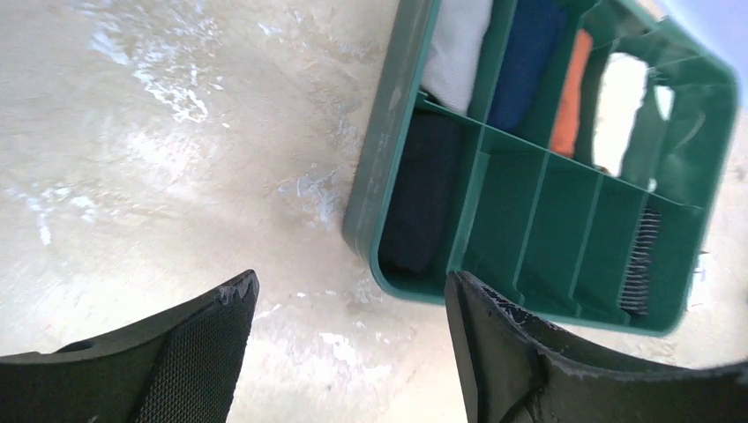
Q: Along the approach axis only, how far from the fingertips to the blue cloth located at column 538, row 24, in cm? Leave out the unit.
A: 19.6
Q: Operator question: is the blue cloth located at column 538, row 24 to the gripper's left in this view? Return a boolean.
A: False
